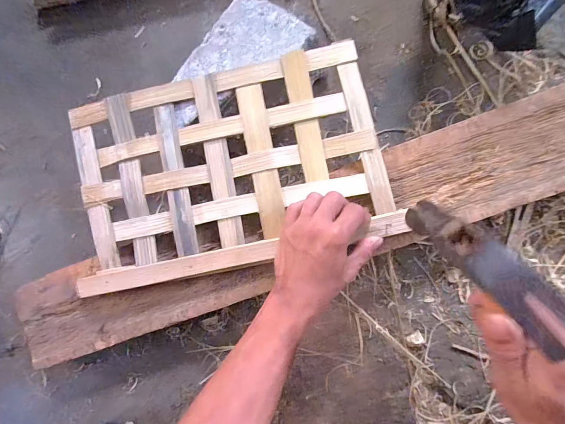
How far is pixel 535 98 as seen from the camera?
35.8 centimetres

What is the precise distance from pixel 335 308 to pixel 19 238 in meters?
0.463

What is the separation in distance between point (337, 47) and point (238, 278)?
0.293 metres

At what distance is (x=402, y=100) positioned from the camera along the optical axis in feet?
1.405

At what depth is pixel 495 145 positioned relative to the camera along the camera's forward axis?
363mm

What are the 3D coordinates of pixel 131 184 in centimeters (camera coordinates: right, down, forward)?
(-17.9, -3.3, 37.7)

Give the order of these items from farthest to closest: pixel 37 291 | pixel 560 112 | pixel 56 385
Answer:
1. pixel 56 385
2. pixel 37 291
3. pixel 560 112

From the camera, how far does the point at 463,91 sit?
41.4 centimetres

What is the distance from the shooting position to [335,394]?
15.76 inches

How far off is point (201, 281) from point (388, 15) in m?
0.423

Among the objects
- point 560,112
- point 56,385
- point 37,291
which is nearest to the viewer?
point 560,112

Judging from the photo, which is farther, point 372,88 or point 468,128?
point 372,88

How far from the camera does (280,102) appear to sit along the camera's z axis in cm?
37.5

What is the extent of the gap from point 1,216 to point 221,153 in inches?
14.04

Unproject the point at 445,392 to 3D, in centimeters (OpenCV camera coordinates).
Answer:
(19.7, 21.9, 39.3)

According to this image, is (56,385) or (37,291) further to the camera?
(56,385)

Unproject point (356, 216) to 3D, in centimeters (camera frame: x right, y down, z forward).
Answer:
(7.3, 0.4, 32.1)

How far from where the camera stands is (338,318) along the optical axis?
410mm

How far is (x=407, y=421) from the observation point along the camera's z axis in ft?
1.297

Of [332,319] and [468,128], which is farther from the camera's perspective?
[332,319]

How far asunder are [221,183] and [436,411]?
37.9 centimetres

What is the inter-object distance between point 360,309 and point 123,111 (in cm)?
38.0

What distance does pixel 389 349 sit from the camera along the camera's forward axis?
15.72 inches
